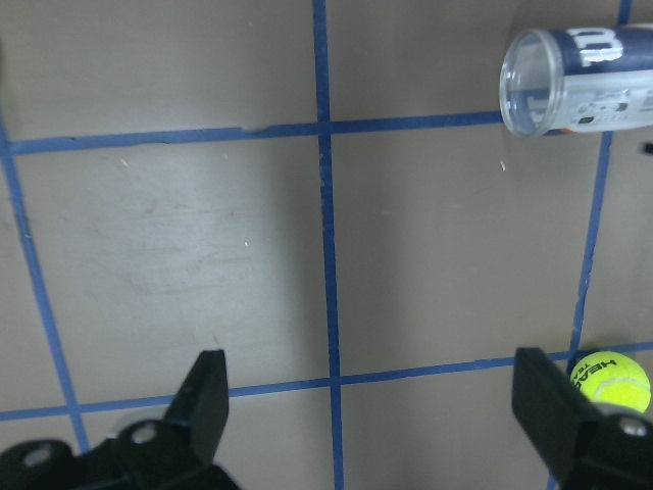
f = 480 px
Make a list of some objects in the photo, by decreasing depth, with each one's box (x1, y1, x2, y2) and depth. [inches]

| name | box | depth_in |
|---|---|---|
| yellow tennis ball | [570, 351, 651, 412] | 17.3 |
| clear plastic container | [500, 24, 653, 137] | 12.5 |

